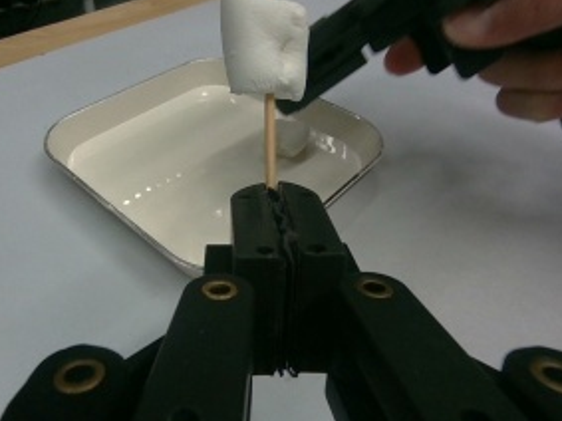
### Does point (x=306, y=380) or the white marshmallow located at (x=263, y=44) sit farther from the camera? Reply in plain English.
Measured from the camera, the farther of point (x=306, y=380) and the white marshmallow located at (x=263, y=44) is point (x=306, y=380).

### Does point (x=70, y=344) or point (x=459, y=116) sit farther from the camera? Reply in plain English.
Measured from the camera, the farther of point (x=70, y=344) and point (x=459, y=116) is point (x=459, y=116).

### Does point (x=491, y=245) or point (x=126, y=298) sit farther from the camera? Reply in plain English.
Measured from the camera, the farther of point (x=491, y=245) and point (x=126, y=298) is point (x=491, y=245).

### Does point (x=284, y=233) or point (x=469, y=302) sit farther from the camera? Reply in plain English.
Measured from the camera, the farther of point (x=284, y=233) and point (x=469, y=302) is point (x=469, y=302).

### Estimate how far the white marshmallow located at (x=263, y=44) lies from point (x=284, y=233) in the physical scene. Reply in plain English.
The vector from point (x=284, y=233) to the white marshmallow located at (x=263, y=44) has a length of 0.057 m.

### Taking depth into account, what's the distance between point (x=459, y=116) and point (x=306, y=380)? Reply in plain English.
Measured point to point, point (x=459, y=116) and point (x=306, y=380) are 0.231 m apart.

